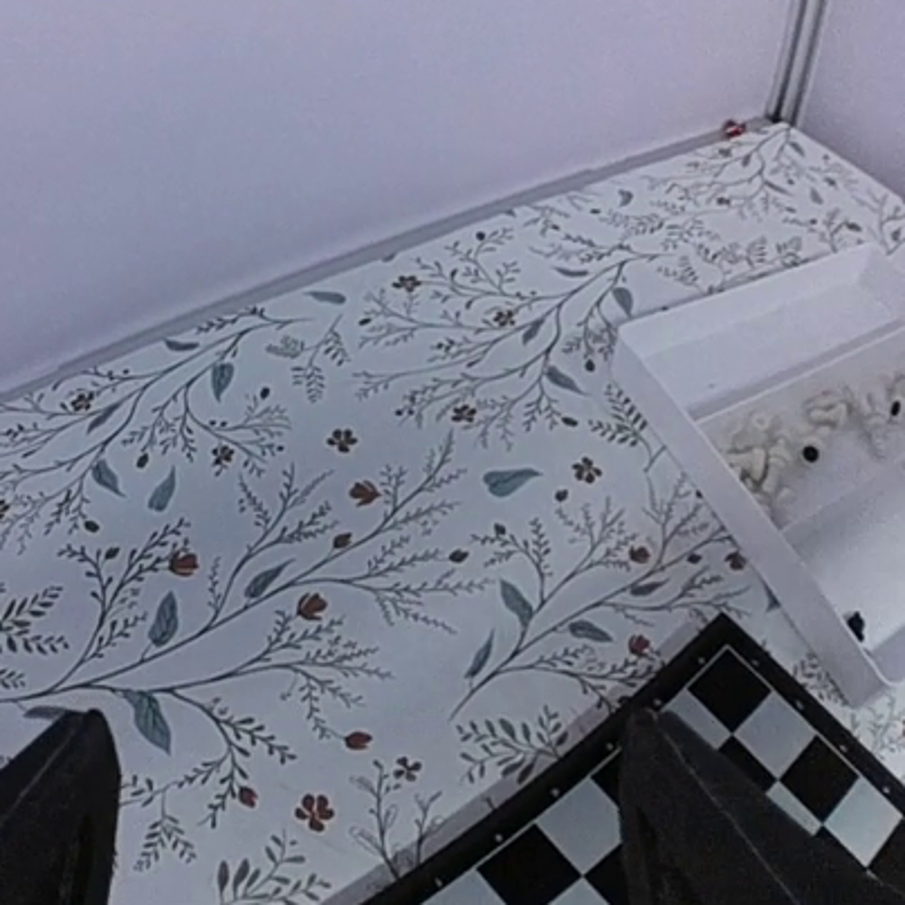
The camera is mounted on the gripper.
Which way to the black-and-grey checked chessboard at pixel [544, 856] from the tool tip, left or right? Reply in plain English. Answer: Right!
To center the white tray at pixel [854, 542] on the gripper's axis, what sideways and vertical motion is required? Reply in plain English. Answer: You'd move 27.7cm to the right and 16.1cm down.
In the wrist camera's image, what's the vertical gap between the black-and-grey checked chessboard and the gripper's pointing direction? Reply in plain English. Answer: Around 20.7cm down, I think.
